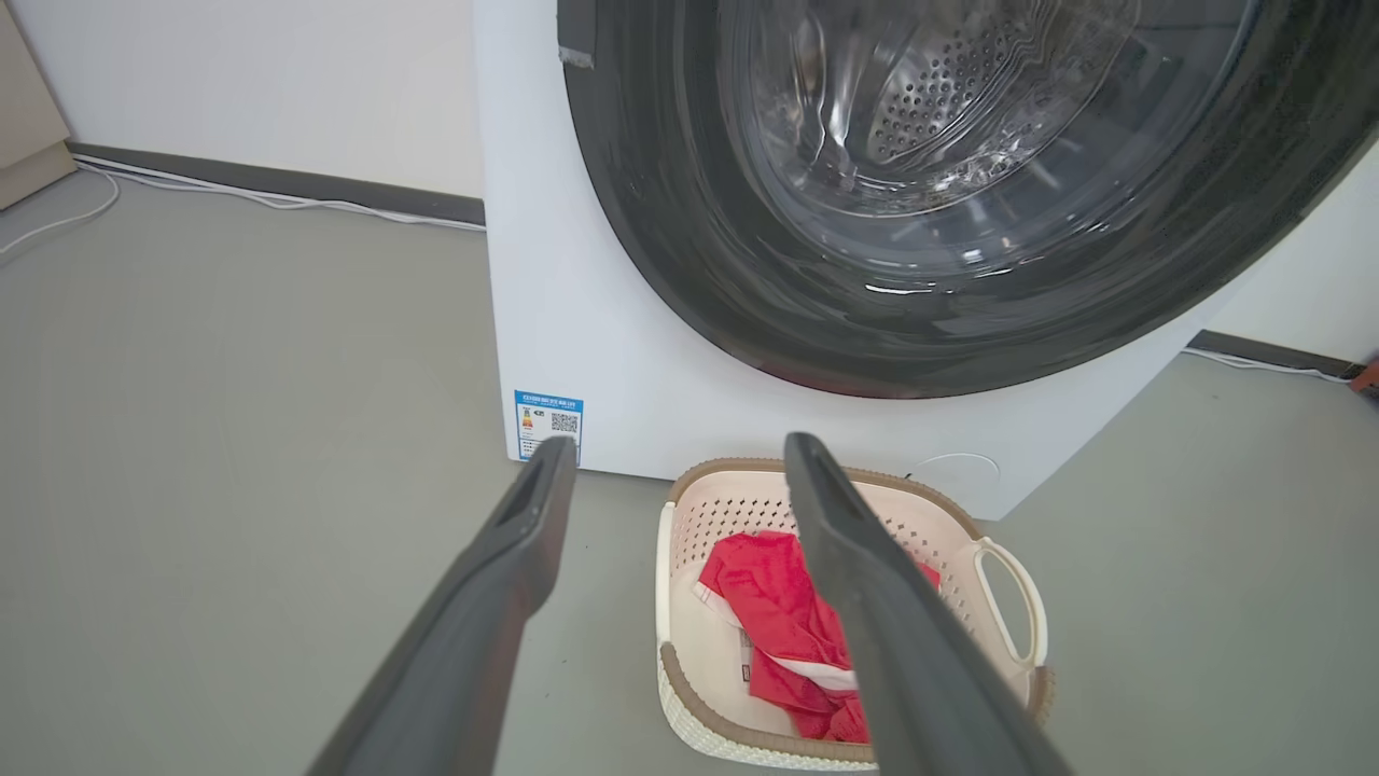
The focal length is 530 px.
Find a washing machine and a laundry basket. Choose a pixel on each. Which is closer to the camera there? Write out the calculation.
Washing machine: pixel (878, 222), depth ≈ 43.4 cm
Laundry basket: pixel (729, 497), depth ≈ 54.0 cm
Compare the depths: 43.4 < 54.0
Closer: washing machine
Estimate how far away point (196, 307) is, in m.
0.729
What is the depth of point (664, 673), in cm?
38.7
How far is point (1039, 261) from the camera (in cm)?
42.8
